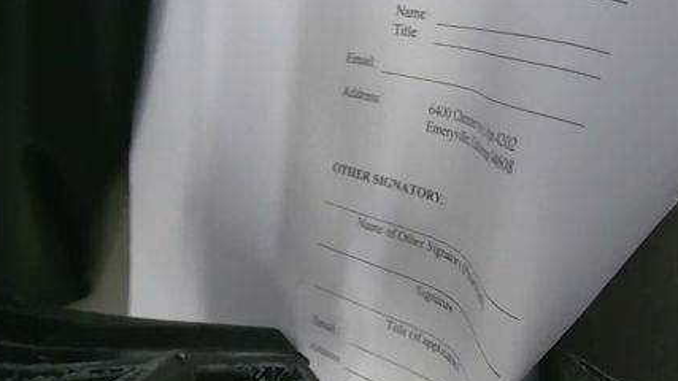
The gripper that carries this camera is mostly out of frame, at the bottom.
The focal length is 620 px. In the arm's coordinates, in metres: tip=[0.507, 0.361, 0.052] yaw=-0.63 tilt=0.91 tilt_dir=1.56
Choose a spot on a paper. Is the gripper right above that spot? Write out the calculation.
Paper: at (424, 108)
Spot straight below the gripper: (424, 341)
Offset right in the image ~ 0.000 m
Offset up in the image ~ 0.061 m
Image right, in the arm's axes = (cos(yaw), sin(yaw)) = (cos(-0.63), sin(-0.63)) = (0.808, -0.589)
Image up, in the arm's axes = (-sin(yaw), cos(yaw)) = (0.589, 0.808)
Move = offset right * image right + offset up * image up = 0.000 * (0.808, -0.589) + 0.061 * (0.589, 0.808) = (0.036, 0.049) m
Target = tip + move = (0.507, 0.361) + (0.036, 0.049) = (0.543, 0.410) m
Length of the move = sqrt(0.036**2 + 0.049**2) = 0.061 m
Lined up (within 0.02 m)? 0.061 >= 0.02, so no
